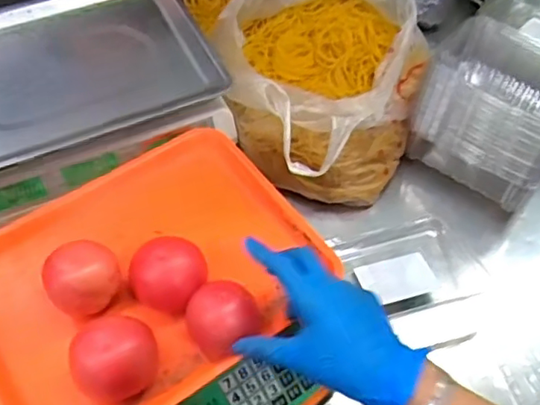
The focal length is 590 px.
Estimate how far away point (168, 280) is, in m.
0.47
